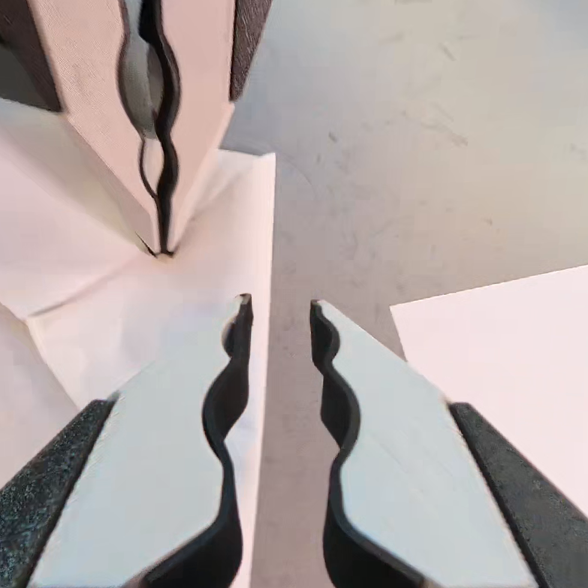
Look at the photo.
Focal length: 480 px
**Question:** depth of the surface at column 335, row 243
[centimetres]
**Answer:** 23.8 cm

**Question:** Which has the lower depth value, the surface at column 168, row 398 or the surface at column 77, row 298?
**Answer:** The surface at column 168, row 398

**Question:** Range to the surface at column 278, row 428? [centimetres]
**Answer:** 19.6 cm

**Question:** Does the surface at column 413, row 507 or the surface at column 96, row 409 sit farther from the camera?
**Answer:** The surface at column 96, row 409

